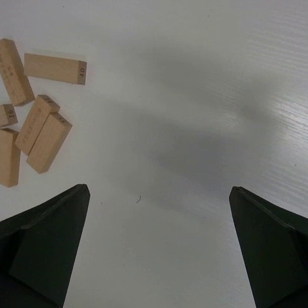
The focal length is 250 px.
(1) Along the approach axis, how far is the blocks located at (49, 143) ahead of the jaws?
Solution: about 12.6 cm
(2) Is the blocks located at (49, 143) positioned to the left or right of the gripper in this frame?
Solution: left
